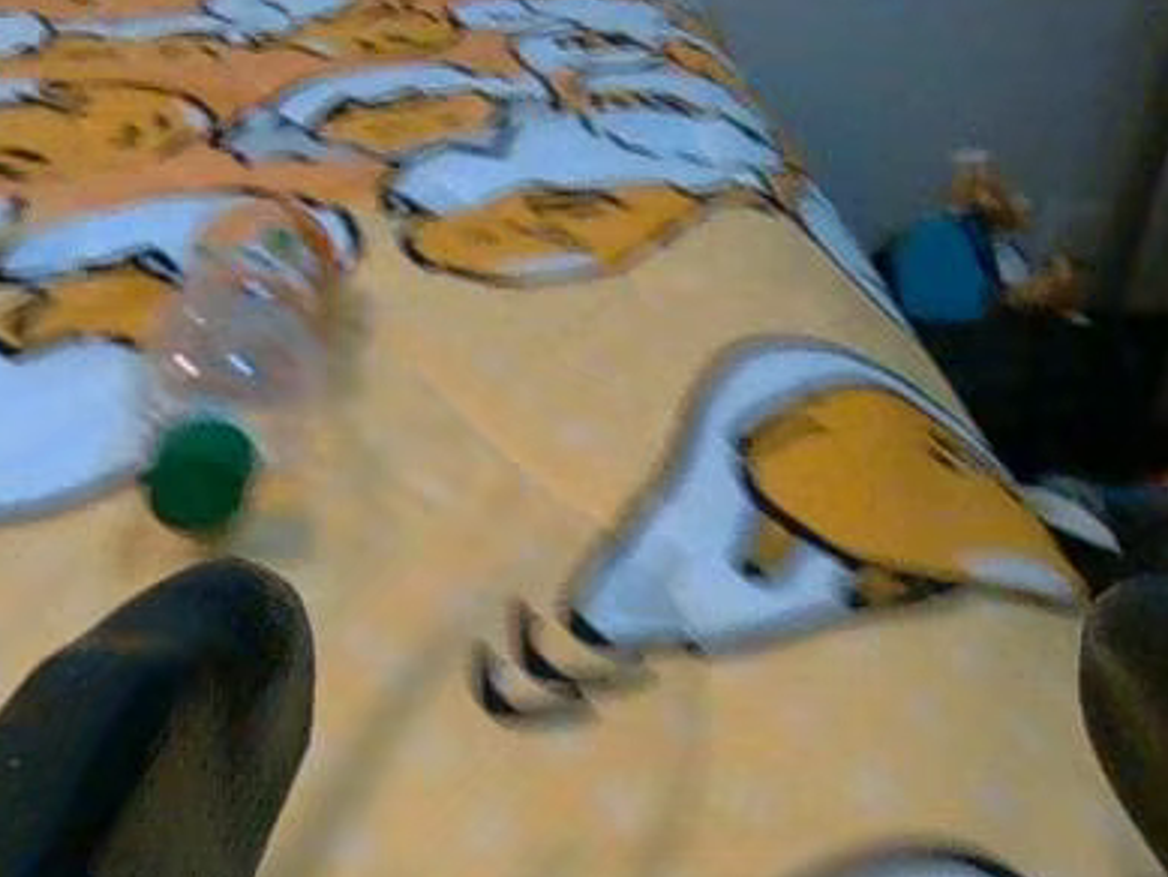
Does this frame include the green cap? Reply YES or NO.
YES.
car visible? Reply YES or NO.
NO.
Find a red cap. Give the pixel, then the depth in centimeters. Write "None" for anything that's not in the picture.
None
